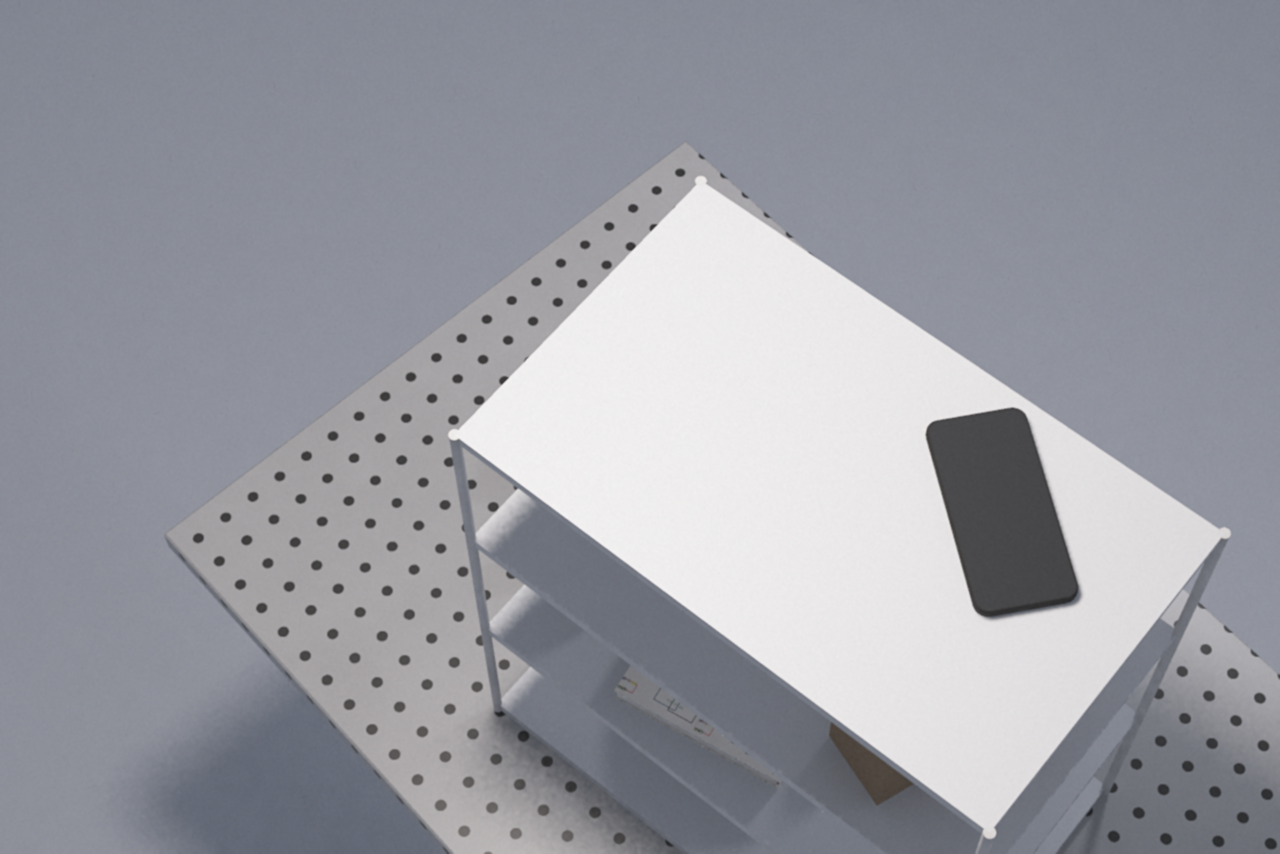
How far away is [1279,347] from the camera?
3.34 meters

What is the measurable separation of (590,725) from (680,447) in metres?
0.51

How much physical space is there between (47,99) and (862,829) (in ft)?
7.32

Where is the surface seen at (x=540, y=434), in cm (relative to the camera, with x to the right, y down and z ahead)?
(-7.0, 0.5, 169.6)

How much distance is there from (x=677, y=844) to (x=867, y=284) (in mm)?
1460

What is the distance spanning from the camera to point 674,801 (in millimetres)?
2092

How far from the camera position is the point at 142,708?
310.0 cm

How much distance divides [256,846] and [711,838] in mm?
1092

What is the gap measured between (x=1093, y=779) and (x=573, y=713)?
45.5 centimetres

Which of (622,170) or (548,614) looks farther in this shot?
(622,170)

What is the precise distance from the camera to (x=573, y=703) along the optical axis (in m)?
2.13

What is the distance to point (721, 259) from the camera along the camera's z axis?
176.3cm

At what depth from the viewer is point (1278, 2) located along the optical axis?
11.883 ft

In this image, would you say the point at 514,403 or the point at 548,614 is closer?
the point at 514,403

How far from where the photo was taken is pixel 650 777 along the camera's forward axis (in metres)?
2.10

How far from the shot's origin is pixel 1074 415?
3291 mm

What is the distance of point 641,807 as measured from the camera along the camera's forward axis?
82.25 inches

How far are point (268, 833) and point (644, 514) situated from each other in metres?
1.50

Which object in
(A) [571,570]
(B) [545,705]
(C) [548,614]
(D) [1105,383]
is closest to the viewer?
(A) [571,570]

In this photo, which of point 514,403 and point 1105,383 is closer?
point 514,403

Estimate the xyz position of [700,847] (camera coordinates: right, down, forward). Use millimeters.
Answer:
(52, 359, 2072)

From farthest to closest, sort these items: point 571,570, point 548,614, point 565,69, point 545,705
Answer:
point 565,69 > point 545,705 > point 548,614 > point 571,570

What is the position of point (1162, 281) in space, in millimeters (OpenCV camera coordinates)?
(731, -203, 3391)
